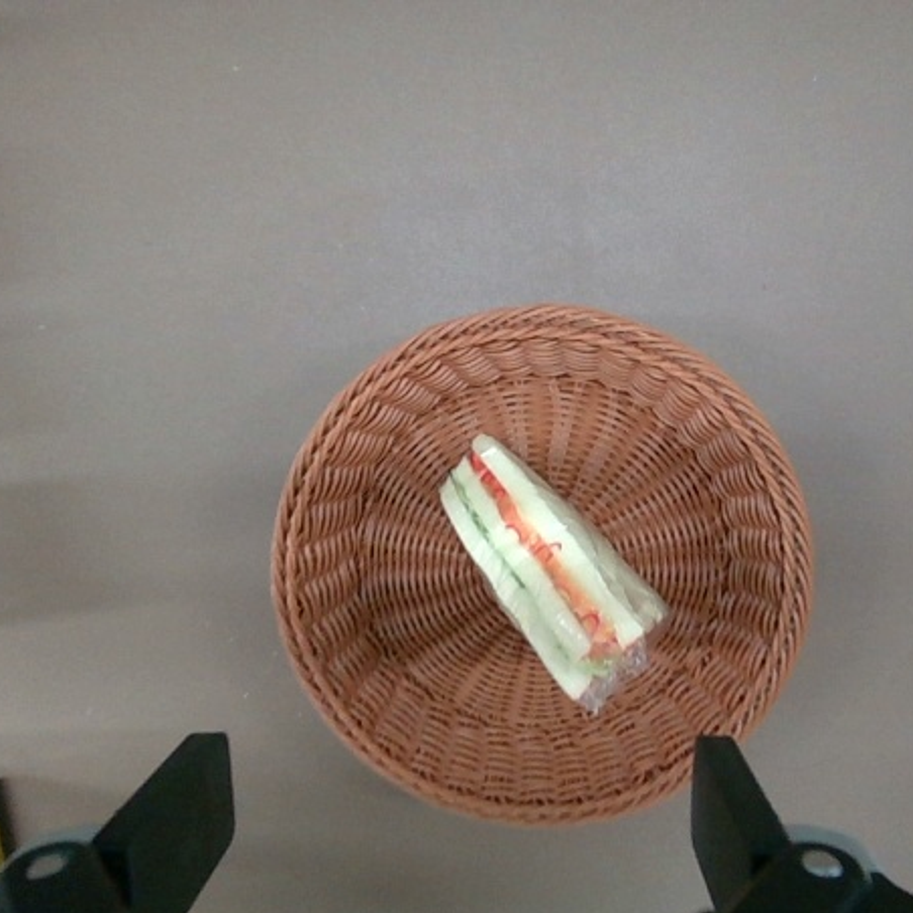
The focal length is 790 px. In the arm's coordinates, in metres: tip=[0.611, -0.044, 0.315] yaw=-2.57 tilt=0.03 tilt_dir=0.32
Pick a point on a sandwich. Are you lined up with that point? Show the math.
Sandwich: pixel (550, 572)
Spot straight below the gripper: (514, 525)
Error right in the picture ≈ 0.018 m
Error up in the picture ≈ -0.019 m
Picture right, in the arm's axes = (cos(yaw), sin(yaw)) = (cos(-2.57), sin(-2.57)) = (-0.841, -0.541)
Picture up, in the arm's axes = (-sin(yaw), cos(yaw)) = (0.541, -0.841)
Move = error right × picture right + error up × picture up = 0.018 × (-0.841, -0.541) + (-0.019) × (0.541, -0.841) = (-0.025, 0.006) m
New position = tip + move = (0.611, -0.044) + (-0.025, 0.006) = (0.586, -0.038) m
Length of the move = √((-0.025)² + 0.006²) = 0.026 m
Lined up (within 0.02 m)? 0.026 ≥ 0.02, so no
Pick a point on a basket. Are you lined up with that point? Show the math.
Basket: pixel (360, 606)
Spot straight below the gripper: (514, 525)
Error right in the picture ≈ -0.096 m
Error up in the picture ≈ -0.062 m
Picture right, in the arm's axes = (cos(yaw), sin(yaw)) = (cos(-2.57), sin(-2.57)) = (-0.841, -0.541)
Picture up, in the arm's axes = (-sin(yaw), cos(yaw)) = (0.541, -0.841)
Move = error right × picture right + error up × picture up = -0.096 × (-0.841, -0.541) + (-0.062) × (0.541, -0.841) = (0.047, 0.104) m
New position = tip + move = (0.611, -0.044) + (0.047, 0.104) = (0.658, 0.060) m
Length of the move = √(0.047² + 0.104²) = 0.114 m
Lined up (within 0.02 m)? 0.114 ≥ 0.02, so no
